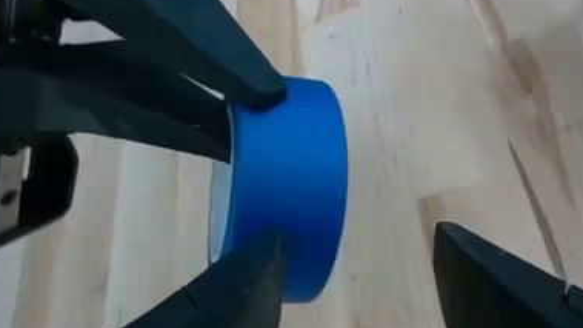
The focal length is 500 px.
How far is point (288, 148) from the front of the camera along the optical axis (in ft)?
0.36

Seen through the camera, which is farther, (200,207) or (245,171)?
(200,207)

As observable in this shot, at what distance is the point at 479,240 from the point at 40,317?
281 mm

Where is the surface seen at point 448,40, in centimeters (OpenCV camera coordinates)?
(7.8, -6.1, 24.4)

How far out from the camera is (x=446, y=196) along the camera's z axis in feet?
0.68

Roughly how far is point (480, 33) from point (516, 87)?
0.04 meters

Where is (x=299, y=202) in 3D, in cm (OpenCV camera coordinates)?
(0.2, 0.8, 11.0)

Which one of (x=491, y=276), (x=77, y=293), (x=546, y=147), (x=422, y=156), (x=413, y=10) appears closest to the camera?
(x=491, y=276)

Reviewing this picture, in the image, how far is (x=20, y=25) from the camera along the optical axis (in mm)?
142

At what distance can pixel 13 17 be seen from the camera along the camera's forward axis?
0.459ft

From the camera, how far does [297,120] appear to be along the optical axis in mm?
115

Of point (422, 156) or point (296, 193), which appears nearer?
point (296, 193)

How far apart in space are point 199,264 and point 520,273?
20.1 centimetres

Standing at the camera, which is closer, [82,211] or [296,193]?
[296,193]

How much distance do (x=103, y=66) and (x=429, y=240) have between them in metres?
0.14

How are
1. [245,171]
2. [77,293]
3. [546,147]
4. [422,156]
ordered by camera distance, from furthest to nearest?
1. [77,293]
2. [422,156]
3. [546,147]
4. [245,171]

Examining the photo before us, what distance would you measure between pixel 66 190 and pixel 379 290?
0.13 m

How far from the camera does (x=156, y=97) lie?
13.0 cm

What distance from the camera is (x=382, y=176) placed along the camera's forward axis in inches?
8.98

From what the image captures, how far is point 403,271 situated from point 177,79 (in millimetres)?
120

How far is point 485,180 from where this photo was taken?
20.3cm

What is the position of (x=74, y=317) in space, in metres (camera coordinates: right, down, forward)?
(-0.119, 0.085, 0.282)

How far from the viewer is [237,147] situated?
0.11 meters
